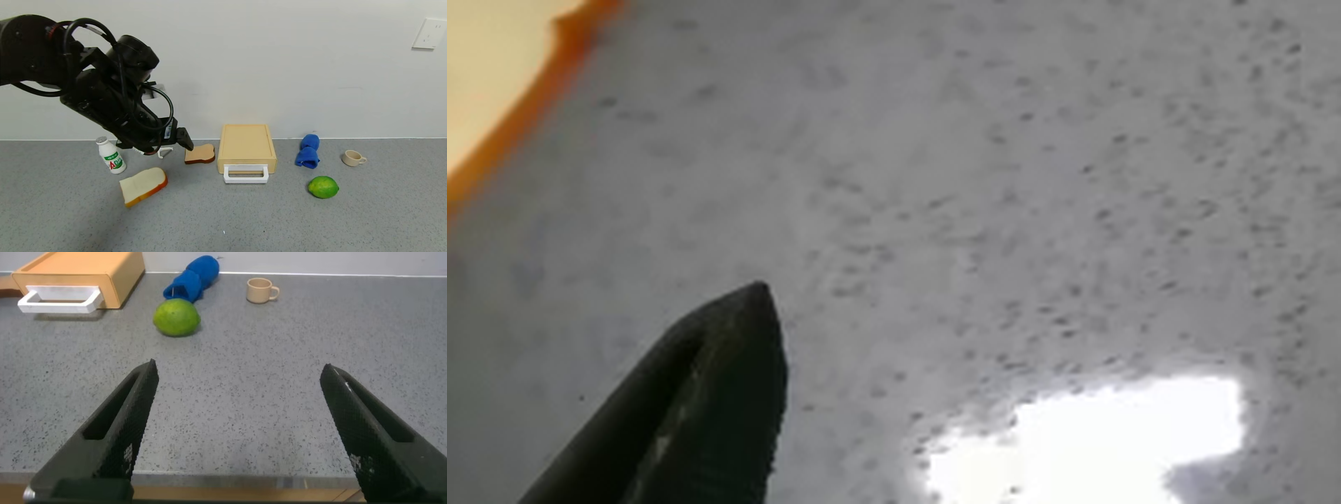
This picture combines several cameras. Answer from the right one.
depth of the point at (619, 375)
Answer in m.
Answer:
0.344 meters
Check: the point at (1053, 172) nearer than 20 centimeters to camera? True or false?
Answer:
false
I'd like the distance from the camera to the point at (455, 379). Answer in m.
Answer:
0.344 meters
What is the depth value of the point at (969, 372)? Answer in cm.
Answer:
34.2 centimeters
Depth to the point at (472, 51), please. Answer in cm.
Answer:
31.2 centimeters
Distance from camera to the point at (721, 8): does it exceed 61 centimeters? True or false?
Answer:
false
